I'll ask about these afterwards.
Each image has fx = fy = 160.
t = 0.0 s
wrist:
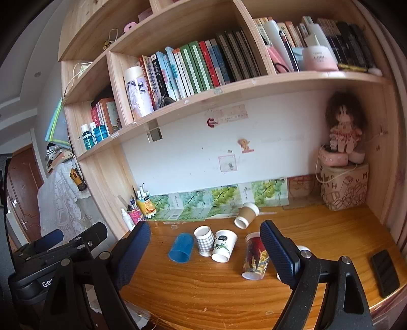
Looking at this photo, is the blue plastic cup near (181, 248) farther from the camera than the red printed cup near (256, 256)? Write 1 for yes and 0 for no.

1

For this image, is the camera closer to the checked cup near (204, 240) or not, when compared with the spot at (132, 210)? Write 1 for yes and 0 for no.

1

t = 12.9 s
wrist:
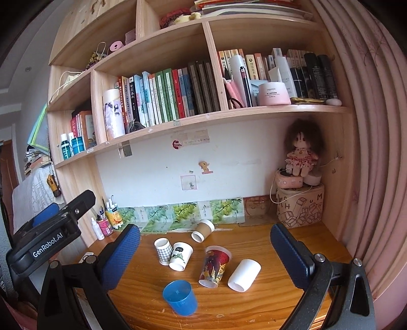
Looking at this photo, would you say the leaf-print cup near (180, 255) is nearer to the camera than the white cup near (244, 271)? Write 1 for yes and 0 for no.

0

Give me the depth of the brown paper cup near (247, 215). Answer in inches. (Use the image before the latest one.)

Depth: 21.1 inches.

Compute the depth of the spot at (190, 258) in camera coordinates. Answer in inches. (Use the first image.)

Roughly 18.5 inches.

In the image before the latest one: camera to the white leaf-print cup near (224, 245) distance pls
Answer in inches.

Maybe 16.5 inches.

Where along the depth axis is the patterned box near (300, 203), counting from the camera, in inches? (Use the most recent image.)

20.3 inches.

